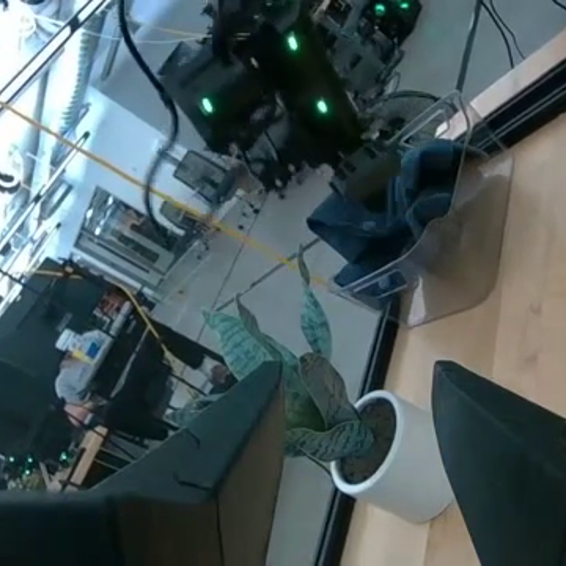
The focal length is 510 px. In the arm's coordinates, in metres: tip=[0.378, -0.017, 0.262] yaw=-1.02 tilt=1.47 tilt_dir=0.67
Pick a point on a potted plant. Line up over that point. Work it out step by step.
Potted plant: at (371, 439)
Spot straight below the gripper: right of the picture
Offset right in the picture ≈ -0.164 m
Offset up in the picture ≈ 0.230 m
Picture right, in the arm's axes = (cos(yaw), sin(yaw)) = (cos(-1.02), sin(-1.02)) = (0.523, -0.852)
Picture up, in the arm's axes = (-sin(yaw), cos(yaw)) = (0.852, 0.523)
Move = offset right × picture right + offset up × picture up = -0.164 × (0.523, -0.852) + 0.230 × (0.852, 0.523) = (0.110, 0.260) m
Goal = tip + move = (0.378, -0.017) + (0.110, 0.260) = (0.488, 0.243) m
Distance to move = √(0.110² + 0.260²) = 0.282 m
Lined up before moving (within 0.02 m)? 0.282 ≥ 0.02, so no
